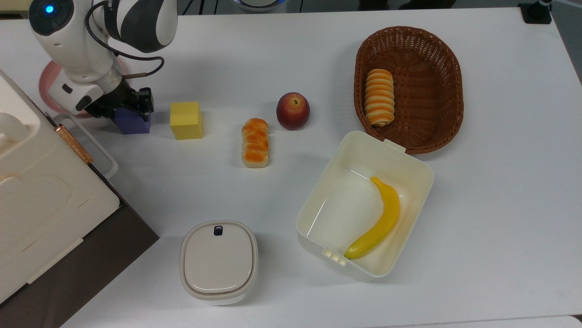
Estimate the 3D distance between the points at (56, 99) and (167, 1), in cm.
26.4
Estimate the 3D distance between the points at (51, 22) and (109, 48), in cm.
12.8
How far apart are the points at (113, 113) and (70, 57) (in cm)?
27.8
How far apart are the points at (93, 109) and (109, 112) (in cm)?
3.2
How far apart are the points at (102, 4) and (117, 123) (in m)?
0.327
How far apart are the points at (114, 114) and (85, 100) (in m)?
0.192
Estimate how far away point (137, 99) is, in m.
0.863
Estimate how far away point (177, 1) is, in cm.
67.6
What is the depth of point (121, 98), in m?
0.782
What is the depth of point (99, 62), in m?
0.670
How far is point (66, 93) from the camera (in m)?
0.702
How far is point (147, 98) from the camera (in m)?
0.823
